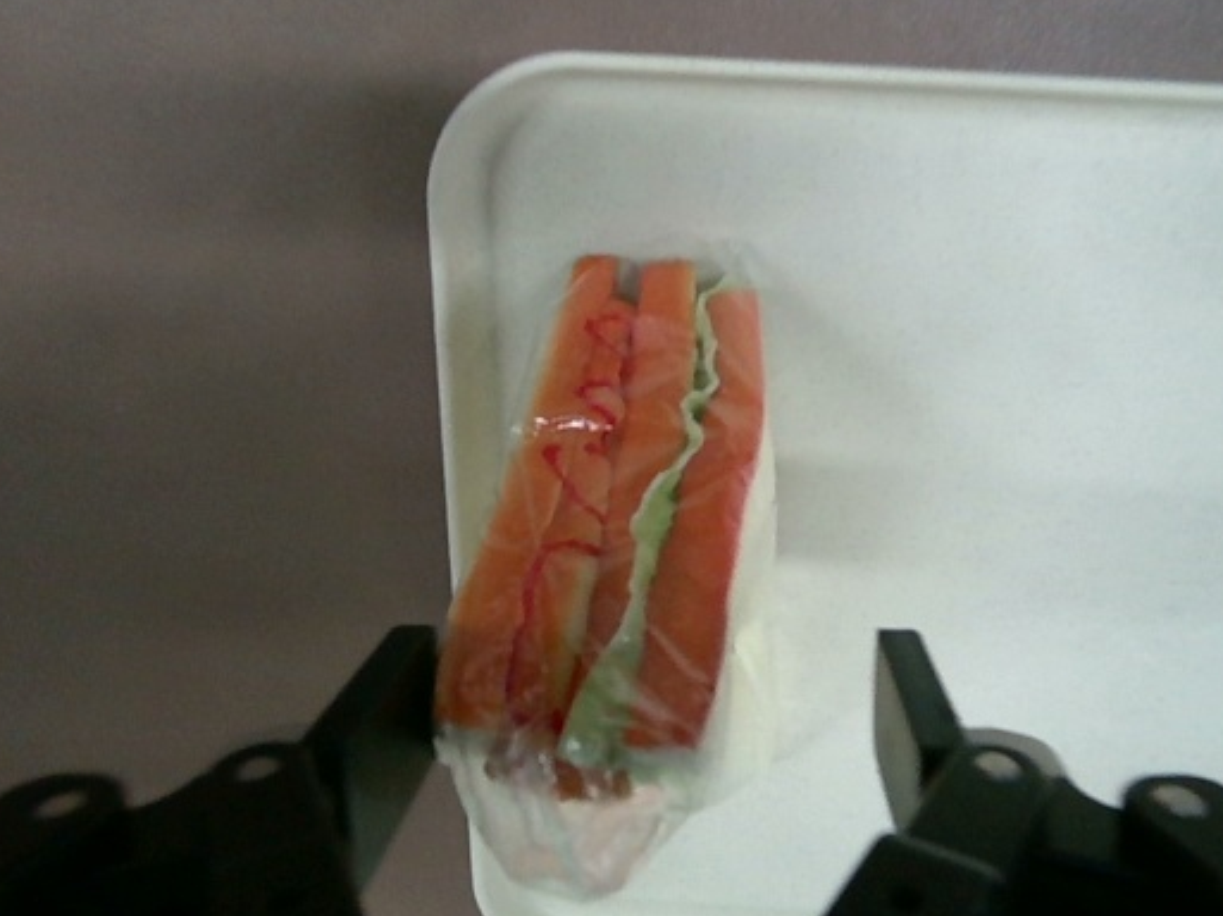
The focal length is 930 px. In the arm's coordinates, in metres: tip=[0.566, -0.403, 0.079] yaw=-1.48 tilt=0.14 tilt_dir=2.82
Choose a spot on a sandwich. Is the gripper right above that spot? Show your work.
Sandwich: pixel (618, 540)
Going straight down, the gripper lands at: (662, 656)
Gap right in the picture ≈ -0.007 m
Gap up in the picture ≈ 0.024 m
Picture right, in the arm's axes = (cos(yaw), sin(yaw)) = (cos(-1.48), sin(-1.48)) = (0.091, -0.996)
Picture up, in the arm's axes = (-sin(yaw), cos(yaw)) = (0.996, 0.091)
Move = gap right · picture right + gap up · picture up = -0.007 · (0.091, -0.996) + 0.024 · (0.996, 0.091) = (0.023, 0.009) m
Target = tip + move = (0.566, -0.403) + (0.023, 0.009) = (0.589, -0.394) m
Distance to move = √(0.023² + 0.009²) = 0.025 m
Lined up (within 0.02 m)? 0.025 ≥ 0.02, so no
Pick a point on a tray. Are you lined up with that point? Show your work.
Tray: pixel (1107, 373)
Going straight down, the gripper lands at: (662, 656)
Gap right in the picture ≈ 0.100 m
Gap up in the picture ≈ 0.028 m
Picture right, in the arm's axes = (cos(yaw), sin(yaw)) = (cos(-1.48), sin(-1.48)) = (0.091, -0.996)
Picture up, in the arm's axes = (-sin(yaw), cos(yaw)) = (0.996, 0.091)
Move = gap right · picture right + gap up · picture up = 0.100 · (0.091, -0.996) + 0.028 · (0.996, 0.091) = (0.037, -0.097) m
Target = tip + move = (0.566, -0.403) + (0.037, -0.097) = (0.603, -0.500) m
Distance to move = √(0.037² + (-0.097)²) = 0.104 m
Lined up (within 0.02 m)? 0.104 ≥ 0.02, so no
